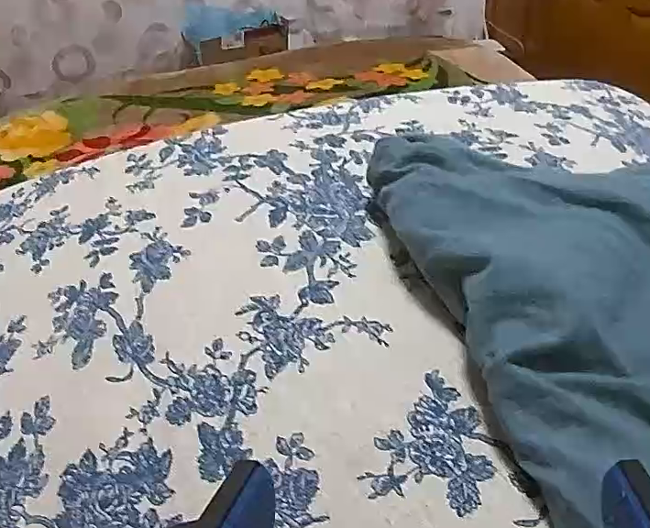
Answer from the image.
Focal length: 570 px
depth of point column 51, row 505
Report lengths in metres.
0.161 metres, roughly.
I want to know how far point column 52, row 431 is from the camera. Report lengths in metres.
Estimated at 0.185 metres.
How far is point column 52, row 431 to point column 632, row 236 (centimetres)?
24.3 centimetres
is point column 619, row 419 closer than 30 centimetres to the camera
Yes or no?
yes
